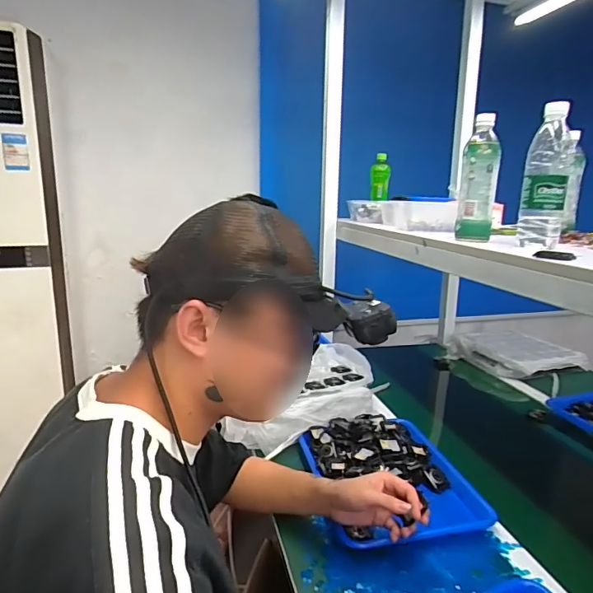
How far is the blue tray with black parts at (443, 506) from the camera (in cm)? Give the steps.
Edges: (335, 536), (492, 507)
True size ≈ 28.3 cm
Apparent size = √((492 - 335)² + (536 - 507)²) = 160 px
Focal length ≈ 460 px
Distance = focal length · true size / apparent size = 460 · 28.3 / 160 = 81.4 cm
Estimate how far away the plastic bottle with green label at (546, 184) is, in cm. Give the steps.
Edges: (557, 100), (536, 246)
True size ≈ 22.8 cm
Apparent size = √((557 - 536)² + (246 - 100)²) = 148 px
Distance = focal length · true size / apparent size = 460 · 22.8 / 148 = 70.9 cm
